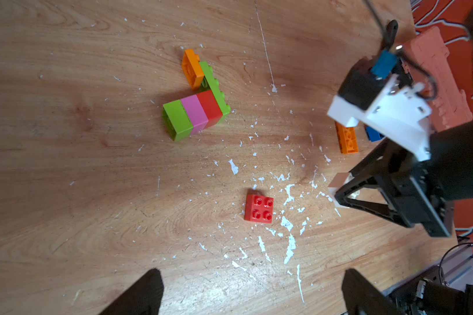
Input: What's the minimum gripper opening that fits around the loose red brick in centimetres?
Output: 3.7
